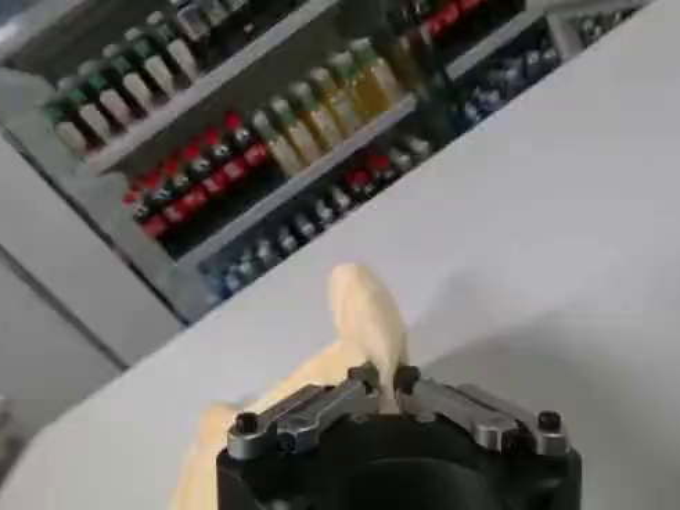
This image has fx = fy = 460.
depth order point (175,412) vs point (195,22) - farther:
point (195,22)
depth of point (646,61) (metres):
0.49
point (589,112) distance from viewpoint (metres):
0.47
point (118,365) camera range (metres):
2.05
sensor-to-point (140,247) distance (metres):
1.32
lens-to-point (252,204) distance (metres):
1.35
